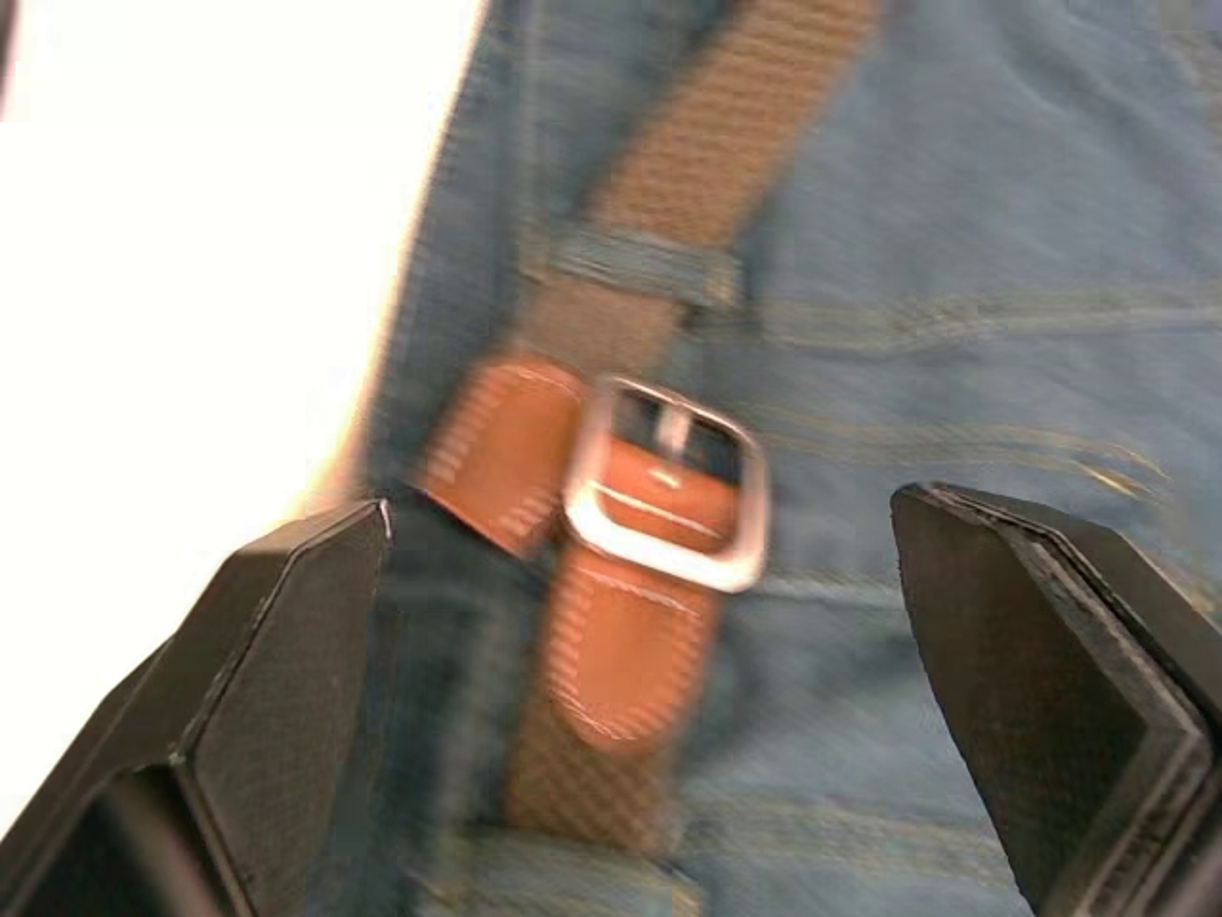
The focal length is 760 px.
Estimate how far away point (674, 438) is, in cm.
16.5
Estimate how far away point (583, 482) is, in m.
0.151
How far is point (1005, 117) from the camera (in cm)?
23.2
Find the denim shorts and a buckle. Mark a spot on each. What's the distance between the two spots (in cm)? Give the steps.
Denim shorts: pixel (969, 295), depth ≈ 21.0 cm
Buckle: pixel (728, 572), depth ≈ 15.1 cm
Offset across the image ≈ 10.2 cm
Depth offset = 21.0 − 15.1 = 5.9 cm
Straight-line distance = √(offset across the image² + depth offset²) = √(10.2² + 5.9²) = 11.8 cm
